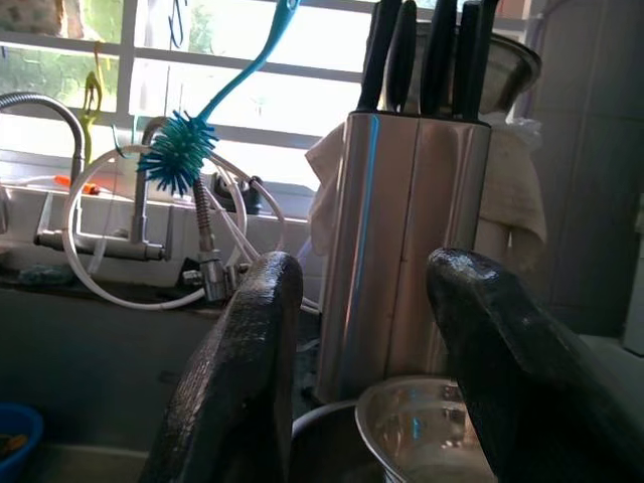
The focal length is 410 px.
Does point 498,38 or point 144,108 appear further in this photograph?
point 144,108

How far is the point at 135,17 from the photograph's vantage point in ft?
1.927

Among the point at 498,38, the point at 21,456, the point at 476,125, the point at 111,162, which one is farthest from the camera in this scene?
the point at 111,162

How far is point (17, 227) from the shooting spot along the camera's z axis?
0.596 m

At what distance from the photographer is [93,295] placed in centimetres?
54.5

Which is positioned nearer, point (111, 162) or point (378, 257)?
point (378, 257)

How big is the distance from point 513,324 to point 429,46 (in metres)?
0.317

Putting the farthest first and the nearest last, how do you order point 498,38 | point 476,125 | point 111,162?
1. point 111,162
2. point 498,38
3. point 476,125

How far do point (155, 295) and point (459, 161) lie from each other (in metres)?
0.462

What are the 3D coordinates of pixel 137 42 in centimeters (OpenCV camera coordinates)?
(-27.9, -29.4, 59.3)

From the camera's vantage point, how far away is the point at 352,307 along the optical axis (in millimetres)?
303

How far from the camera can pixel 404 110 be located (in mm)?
357

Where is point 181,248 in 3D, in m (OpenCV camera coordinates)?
(-0.209, 0.018, 0.590)

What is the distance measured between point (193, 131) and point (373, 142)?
0.728ft

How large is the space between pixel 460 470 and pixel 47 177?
0.722m

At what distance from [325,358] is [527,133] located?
0.344 metres

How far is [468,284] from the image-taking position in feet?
0.253

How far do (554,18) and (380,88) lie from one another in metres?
0.411

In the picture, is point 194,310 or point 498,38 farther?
point 194,310

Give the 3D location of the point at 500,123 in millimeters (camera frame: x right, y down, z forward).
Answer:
(203, -128, 442)

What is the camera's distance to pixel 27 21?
0.588m

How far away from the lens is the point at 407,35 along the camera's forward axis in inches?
12.51

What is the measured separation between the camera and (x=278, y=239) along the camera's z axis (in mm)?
588
